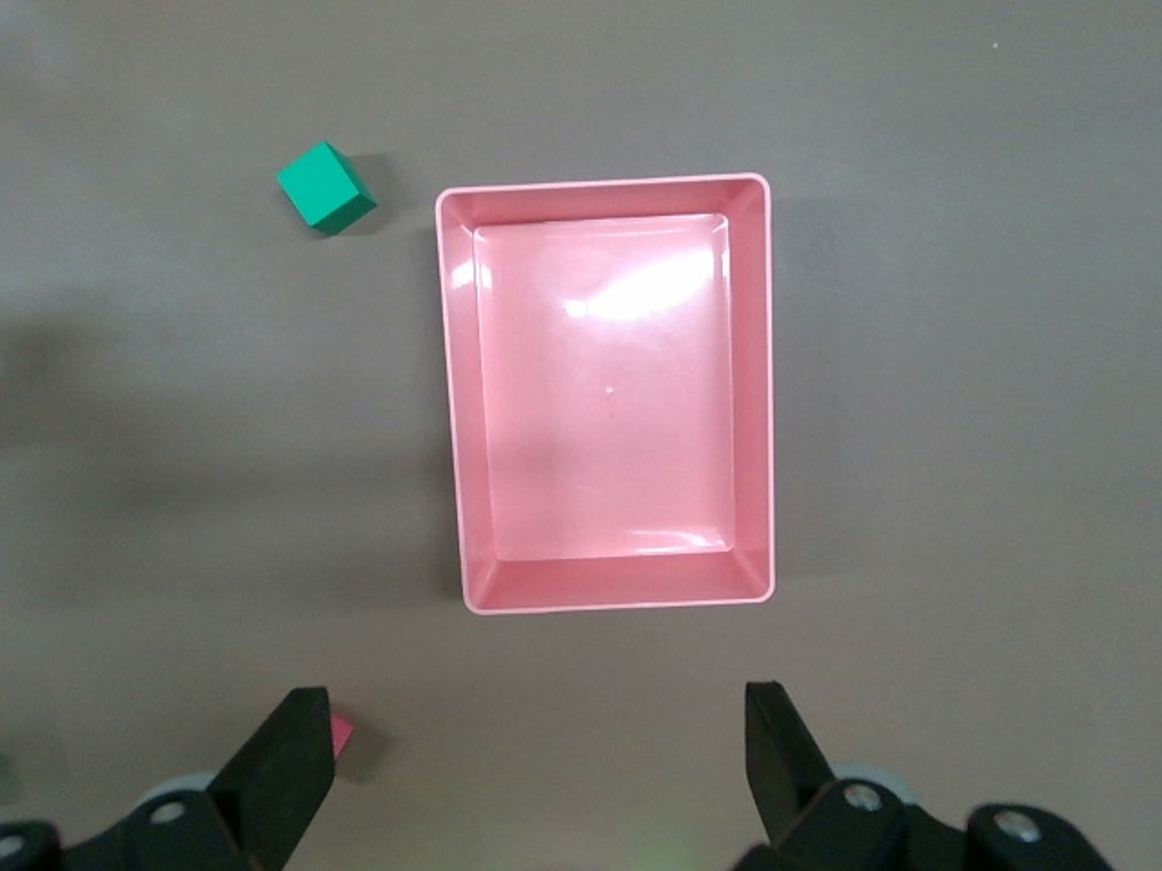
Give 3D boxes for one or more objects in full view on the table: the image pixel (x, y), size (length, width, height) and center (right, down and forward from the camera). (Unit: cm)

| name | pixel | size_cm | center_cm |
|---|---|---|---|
| green cube | [322, 184] | [5.5, 5.4, 4.8] | [-20.4, -20.1, 57.7] |
| pink plastic tray | [610, 389] | [32.9, 24.8, 7.8] | [2.3, -3.2, 58.1] |

